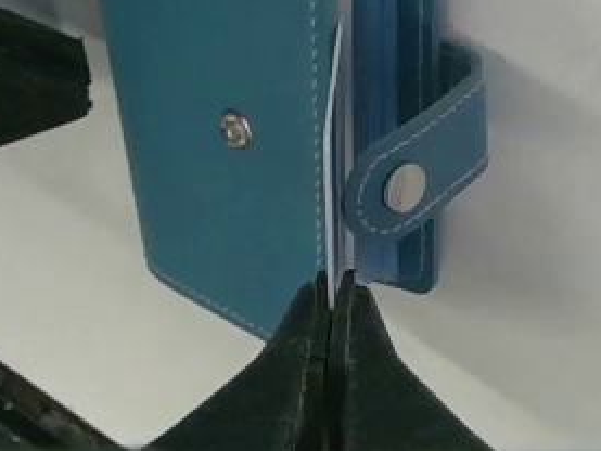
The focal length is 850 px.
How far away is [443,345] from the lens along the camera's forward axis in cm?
22.0

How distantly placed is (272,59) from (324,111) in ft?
0.05

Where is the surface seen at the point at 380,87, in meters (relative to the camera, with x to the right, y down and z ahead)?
(0.016, -0.028, 0.169)

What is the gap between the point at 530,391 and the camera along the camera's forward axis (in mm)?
216

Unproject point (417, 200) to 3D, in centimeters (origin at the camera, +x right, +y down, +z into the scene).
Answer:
(2.2, -0.5, 16.1)

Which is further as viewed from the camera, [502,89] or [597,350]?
[597,350]

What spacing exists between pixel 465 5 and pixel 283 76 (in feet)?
0.15

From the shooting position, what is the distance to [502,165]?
189 mm

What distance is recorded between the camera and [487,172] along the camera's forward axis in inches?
7.54

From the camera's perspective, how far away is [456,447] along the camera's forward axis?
0.08 m

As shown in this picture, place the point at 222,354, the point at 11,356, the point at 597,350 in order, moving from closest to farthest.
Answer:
the point at 597,350 < the point at 222,354 < the point at 11,356

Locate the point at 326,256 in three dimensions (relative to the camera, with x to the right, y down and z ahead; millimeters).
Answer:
(5, 6, 170)

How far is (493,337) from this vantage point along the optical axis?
21.3cm

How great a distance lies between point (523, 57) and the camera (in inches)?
6.91

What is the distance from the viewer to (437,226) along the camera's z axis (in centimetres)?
20.2

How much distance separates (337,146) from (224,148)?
0.03m

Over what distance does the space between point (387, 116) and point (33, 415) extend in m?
0.20

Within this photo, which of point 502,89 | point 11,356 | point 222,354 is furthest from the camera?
point 11,356

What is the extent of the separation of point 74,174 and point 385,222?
122 mm

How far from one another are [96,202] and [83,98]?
57 millimetres

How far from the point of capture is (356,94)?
0.17 meters

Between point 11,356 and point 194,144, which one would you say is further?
point 11,356
